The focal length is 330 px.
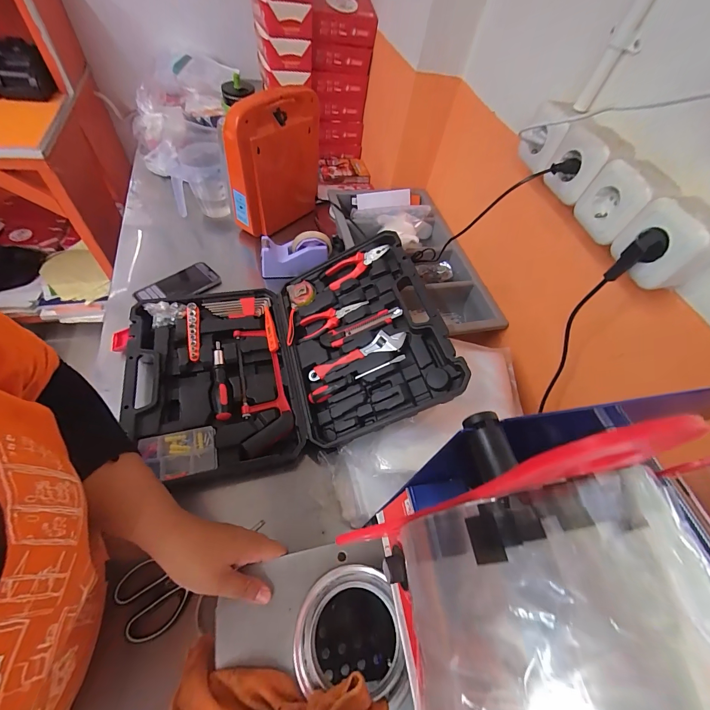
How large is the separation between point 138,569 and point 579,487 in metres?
0.553

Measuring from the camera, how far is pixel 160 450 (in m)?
0.520

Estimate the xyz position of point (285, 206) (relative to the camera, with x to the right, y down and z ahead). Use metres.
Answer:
(-0.214, -0.456, 1.019)

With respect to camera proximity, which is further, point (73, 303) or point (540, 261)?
point (73, 303)

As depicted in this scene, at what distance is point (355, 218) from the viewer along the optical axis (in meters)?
0.814

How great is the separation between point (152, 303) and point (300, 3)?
0.745m

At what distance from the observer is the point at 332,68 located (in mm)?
913

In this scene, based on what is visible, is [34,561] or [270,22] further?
[270,22]

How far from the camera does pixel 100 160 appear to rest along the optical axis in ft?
4.526

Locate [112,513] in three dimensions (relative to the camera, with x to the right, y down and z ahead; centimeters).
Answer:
(-23.4, 15.4, 32.2)

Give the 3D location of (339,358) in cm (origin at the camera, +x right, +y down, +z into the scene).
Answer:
(-2.8, 0.6, 60.2)

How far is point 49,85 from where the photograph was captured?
45.22 inches

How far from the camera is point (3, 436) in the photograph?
232mm

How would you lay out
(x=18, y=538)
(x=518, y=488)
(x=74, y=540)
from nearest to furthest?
(x=518, y=488)
(x=18, y=538)
(x=74, y=540)

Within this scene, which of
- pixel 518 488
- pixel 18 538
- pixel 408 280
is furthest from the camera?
pixel 408 280

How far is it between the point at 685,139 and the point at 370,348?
45.8 centimetres

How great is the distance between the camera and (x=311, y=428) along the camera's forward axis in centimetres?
56.2

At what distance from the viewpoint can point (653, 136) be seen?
37.4 cm

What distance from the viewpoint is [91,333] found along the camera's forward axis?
1.418m

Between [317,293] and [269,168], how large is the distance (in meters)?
0.436

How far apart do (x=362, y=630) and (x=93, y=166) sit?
1823mm

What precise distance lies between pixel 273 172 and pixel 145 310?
0.516m

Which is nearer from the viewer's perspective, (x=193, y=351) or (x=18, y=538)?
(x=18, y=538)
